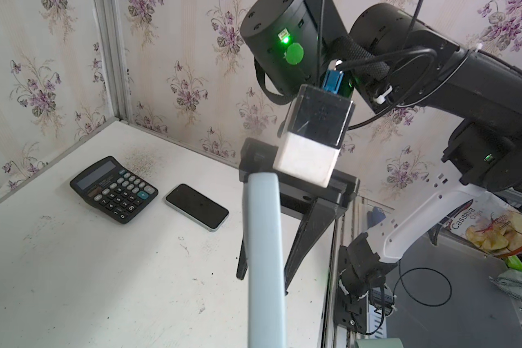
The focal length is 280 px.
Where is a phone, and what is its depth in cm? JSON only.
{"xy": [186, 199], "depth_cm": 67.9}
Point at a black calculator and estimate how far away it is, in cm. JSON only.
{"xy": [107, 184], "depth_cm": 63.1}
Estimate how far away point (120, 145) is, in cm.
75.9
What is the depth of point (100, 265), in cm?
53.5
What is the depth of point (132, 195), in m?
0.637
